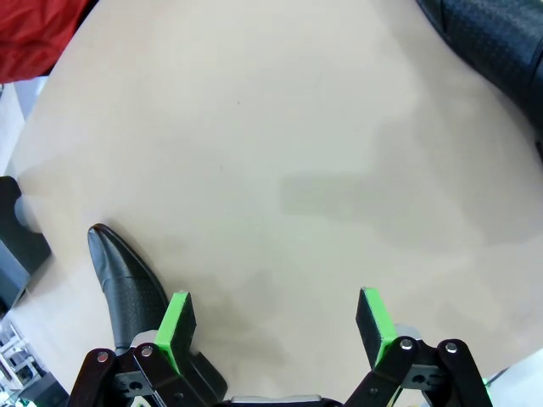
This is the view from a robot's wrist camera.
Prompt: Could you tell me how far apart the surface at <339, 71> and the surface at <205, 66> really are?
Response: 11.7 cm

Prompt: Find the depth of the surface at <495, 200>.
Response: 20.3 cm

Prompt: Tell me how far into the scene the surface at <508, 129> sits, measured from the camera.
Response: 18.4 cm

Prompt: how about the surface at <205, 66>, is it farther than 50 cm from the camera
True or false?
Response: False

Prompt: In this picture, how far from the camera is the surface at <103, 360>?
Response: 8.1 cm

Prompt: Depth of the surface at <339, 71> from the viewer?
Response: 21.7 cm

